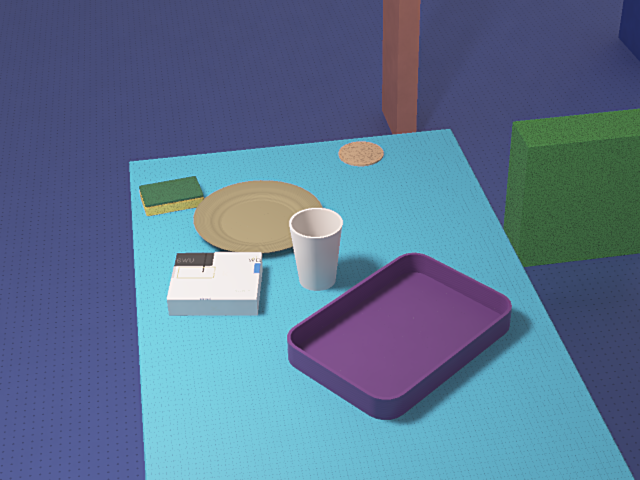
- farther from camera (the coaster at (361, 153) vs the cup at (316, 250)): the coaster
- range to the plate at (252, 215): 7 ft
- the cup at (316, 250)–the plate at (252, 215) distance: 1 ft
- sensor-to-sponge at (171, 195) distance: 7 ft
